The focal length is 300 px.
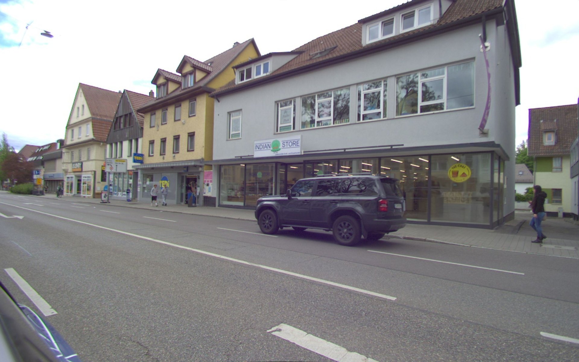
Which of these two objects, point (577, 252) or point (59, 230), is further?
point (59, 230)

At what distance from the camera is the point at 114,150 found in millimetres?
33983

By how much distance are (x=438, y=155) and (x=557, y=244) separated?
4.87 meters

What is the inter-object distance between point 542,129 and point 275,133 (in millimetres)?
34591

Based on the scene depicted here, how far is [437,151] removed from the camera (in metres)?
11.9

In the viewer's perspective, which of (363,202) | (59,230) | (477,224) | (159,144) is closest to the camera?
(363,202)

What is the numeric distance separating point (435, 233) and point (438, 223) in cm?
51

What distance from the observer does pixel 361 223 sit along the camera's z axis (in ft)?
25.3

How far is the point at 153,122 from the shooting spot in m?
28.7

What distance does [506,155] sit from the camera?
493 inches

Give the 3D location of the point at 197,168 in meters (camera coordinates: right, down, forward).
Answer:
(-6.70, -0.83, 23.14)

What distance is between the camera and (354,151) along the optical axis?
14702 mm

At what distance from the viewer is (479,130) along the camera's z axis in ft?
37.5

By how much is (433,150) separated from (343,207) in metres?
5.84

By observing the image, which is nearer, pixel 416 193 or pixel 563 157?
pixel 416 193

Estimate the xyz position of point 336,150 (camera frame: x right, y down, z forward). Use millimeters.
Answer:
(2458, -1347, 14355)

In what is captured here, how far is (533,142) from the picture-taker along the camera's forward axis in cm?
3540

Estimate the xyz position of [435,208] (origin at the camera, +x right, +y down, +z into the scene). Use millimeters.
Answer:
(3421, 637, 6829)

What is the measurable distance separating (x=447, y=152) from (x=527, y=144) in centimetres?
3269

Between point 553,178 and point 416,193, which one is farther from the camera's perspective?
point 553,178

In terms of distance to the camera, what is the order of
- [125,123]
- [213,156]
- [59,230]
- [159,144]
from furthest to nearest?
1. [125,123]
2. [159,144]
3. [213,156]
4. [59,230]

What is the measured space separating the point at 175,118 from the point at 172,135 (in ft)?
4.78

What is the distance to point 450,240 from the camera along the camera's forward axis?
364 inches
